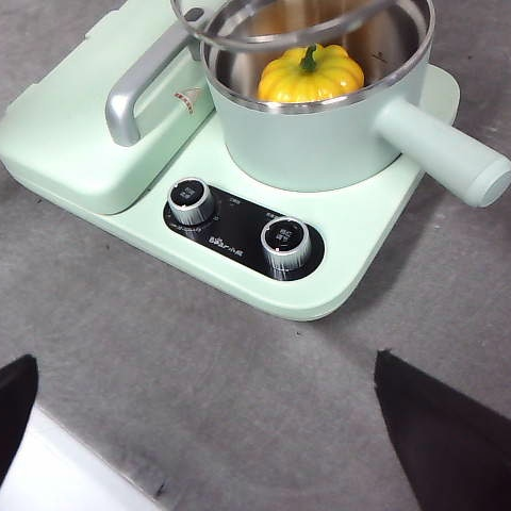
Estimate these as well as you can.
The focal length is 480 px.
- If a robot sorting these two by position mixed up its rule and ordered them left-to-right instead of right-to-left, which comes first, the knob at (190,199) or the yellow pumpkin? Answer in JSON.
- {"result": "the knob"}
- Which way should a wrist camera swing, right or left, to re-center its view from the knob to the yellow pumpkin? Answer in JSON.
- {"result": "right"}
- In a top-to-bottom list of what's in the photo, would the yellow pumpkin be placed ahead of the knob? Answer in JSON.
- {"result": "yes"}
